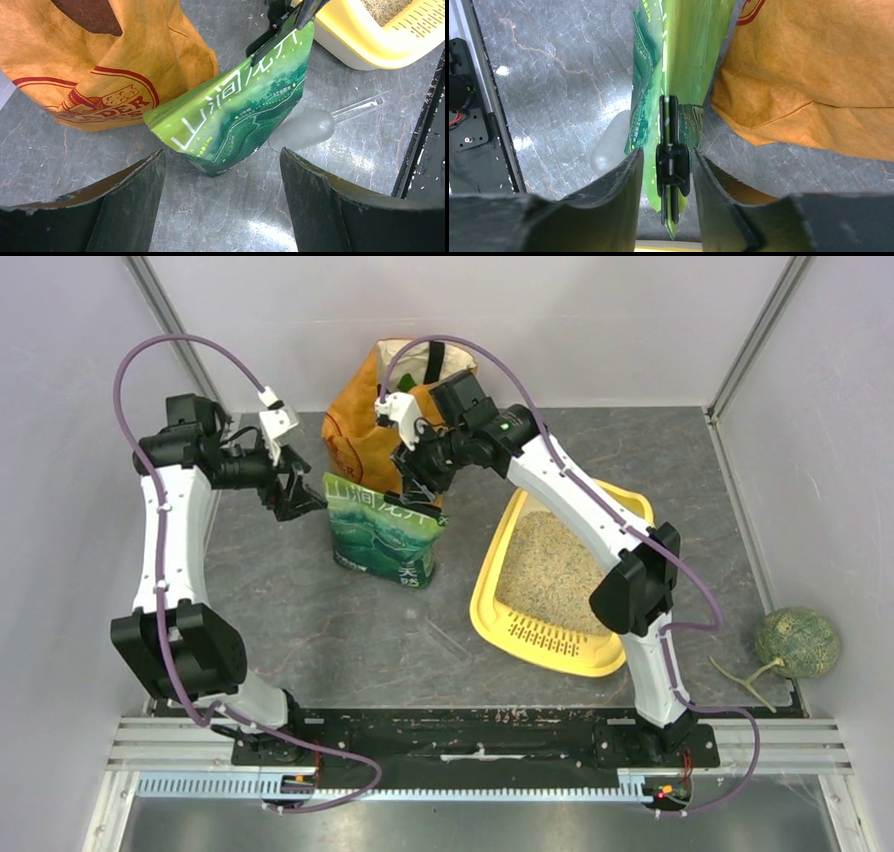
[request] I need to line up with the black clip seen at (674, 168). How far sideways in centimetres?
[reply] It's 0.4 cm right.
